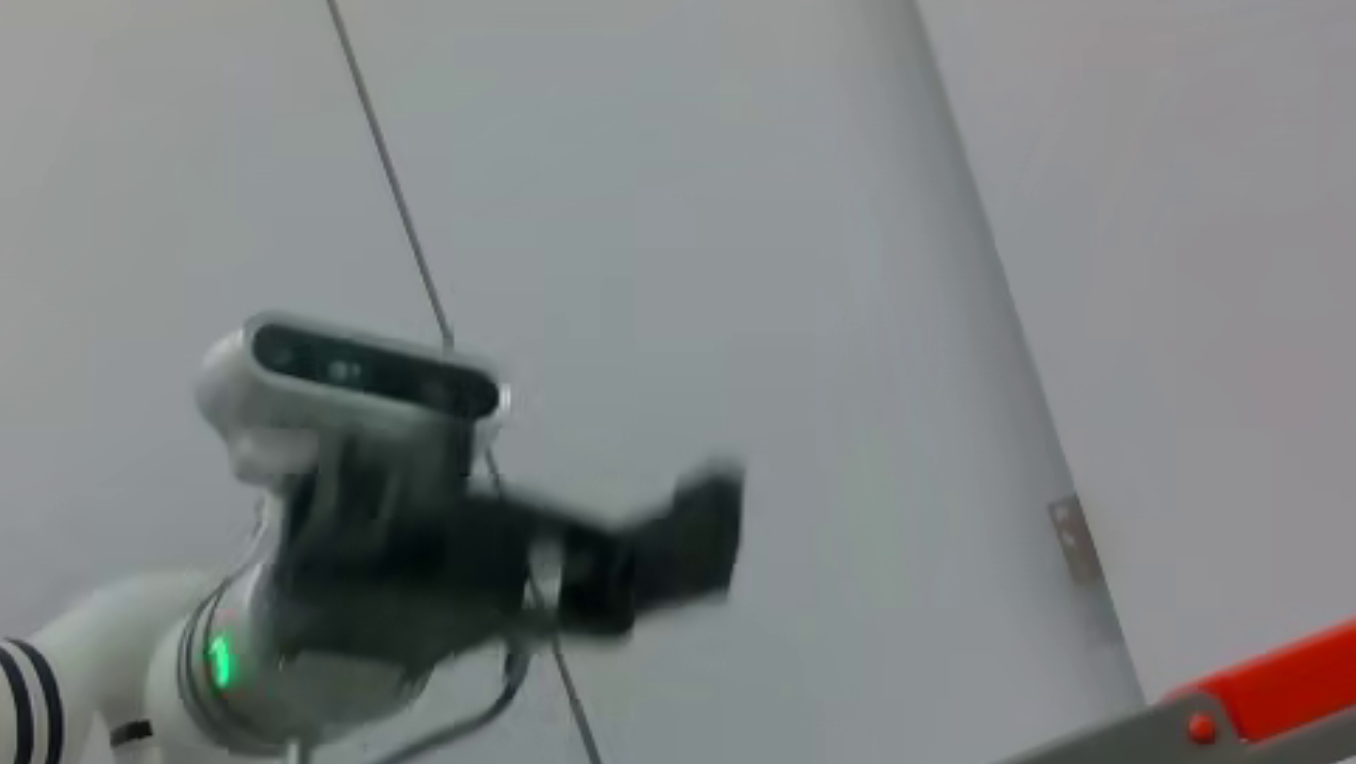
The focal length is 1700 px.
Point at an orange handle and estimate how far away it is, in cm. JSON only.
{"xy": [1278, 692], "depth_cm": 53.0}
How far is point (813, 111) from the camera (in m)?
0.81
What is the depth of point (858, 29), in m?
0.81
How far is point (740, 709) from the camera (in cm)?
83.9
